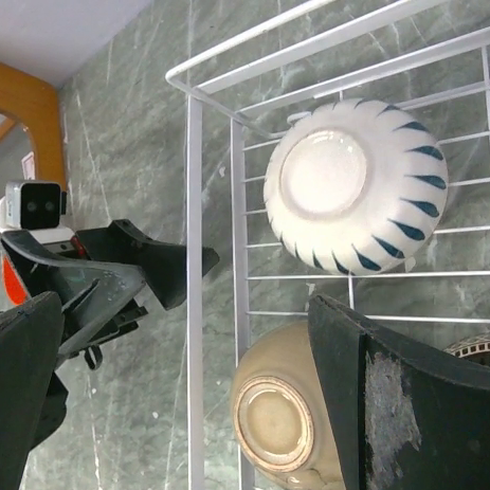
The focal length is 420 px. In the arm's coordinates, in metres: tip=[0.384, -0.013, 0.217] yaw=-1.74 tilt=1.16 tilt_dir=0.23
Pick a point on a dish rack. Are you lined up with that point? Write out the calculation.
Dish rack: pixel (481, 42)
Where the gripper would land if it went straight down: (383, 300)
Error right in the image ≈ 0.077 m
Error up in the image ≈ 0.146 m
Image right, in the arm's axes = (cos(yaw), sin(yaw)) = (cos(-1.74), sin(-1.74)) = (-0.168, -0.986)
Image up, in the arm's axes = (-sin(yaw), cos(yaw)) = (0.986, -0.168)
Move = error right × image right + error up × image up = 0.077 × (-0.168, -0.986) + 0.146 × (0.986, -0.168) = (0.131, -0.100) m
New position = tip + move = (0.384, -0.013) + (0.131, -0.100) = (0.515, -0.113) m
Distance to move = √(0.131² + (-0.100)²) = 0.165 m
Lined up (within 0.02 m)? 0.165 ≥ 0.02, so no
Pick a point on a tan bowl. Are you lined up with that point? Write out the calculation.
Tan bowl: pixel (280, 420)
Where the gripper would land if it went straight down: (383, 300)
Error right in the image ≈ -0.025 m
Error up in the image ≈ -0.068 m
Image right, in the arm's axes = (cos(yaw), sin(yaw)) = (cos(-1.74), sin(-1.74)) = (-0.168, -0.986)
Image up, in the arm's axes = (-sin(yaw), cos(yaw)) = (0.986, -0.168)
Move = error right × image right + error up × image up = -0.025 × (-0.168, -0.986) + (-0.068) × (0.986, -0.168) = (-0.063, 0.036) m
New position = tip + move = (0.384, -0.013) + (-0.063, 0.036) = (0.321, 0.023) m
Distance to move = √((-0.063)² + 0.036²) = 0.073 m
Lined up (within 0.02 m)? 0.073 ≥ 0.02, so no
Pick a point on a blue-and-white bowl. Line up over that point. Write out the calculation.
Blue-and-white bowl: pixel (356, 185)
Where the gripper would land if it went straight down: (383, 300)
Error right in the image ≈ 0.021 m (as if seen from straight overhead; perspective puts the point's pixel left of the landing spot)
Error up in the image ≈ 0.061 m
Image right, in the arm's axes = (cos(yaw), sin(yaw)) = (cos(-1.74), sin(-1.74)) = (-0.168, -0.986)
Image up, in the arm's axes = (-sin(yaw), cos(yaw)) = (0.986, -0.168)
Move = error right × image right + error up × image up = 0.021 × (-0.168, -0.986) + 0.061 × (0.986, -0.168) = (0.057, -0.031) m
New position = tip + move = (0.384, -0.013) + (0.057, -0.031) = (0.441, -0.044) m
Distance to move = √(0.057² + (-0.031)²) = 0.065 m
Lined up before moving (within 0.02 m)? 0.065 ≥ 0.02, so no
